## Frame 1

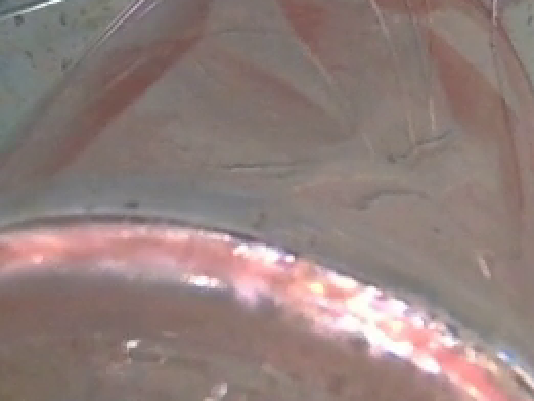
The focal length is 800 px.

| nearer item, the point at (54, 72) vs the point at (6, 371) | point at (6, 371) |
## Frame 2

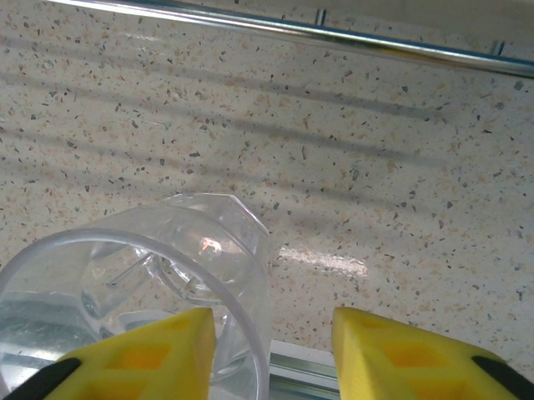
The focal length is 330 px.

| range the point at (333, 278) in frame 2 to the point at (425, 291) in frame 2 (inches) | 1.9 |
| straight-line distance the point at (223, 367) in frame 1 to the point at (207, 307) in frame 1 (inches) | 0.2 |
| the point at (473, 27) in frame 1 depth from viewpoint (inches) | 7.9 |
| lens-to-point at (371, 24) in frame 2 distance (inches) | 5.5 |
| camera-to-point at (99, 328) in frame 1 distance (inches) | 2.3 |
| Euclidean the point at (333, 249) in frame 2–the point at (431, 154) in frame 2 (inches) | 2.6 |
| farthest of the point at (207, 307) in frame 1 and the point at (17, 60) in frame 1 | point at (17, 60) in frame 1 |
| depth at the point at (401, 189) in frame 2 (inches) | 6.1 |
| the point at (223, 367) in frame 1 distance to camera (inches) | 2.4 |
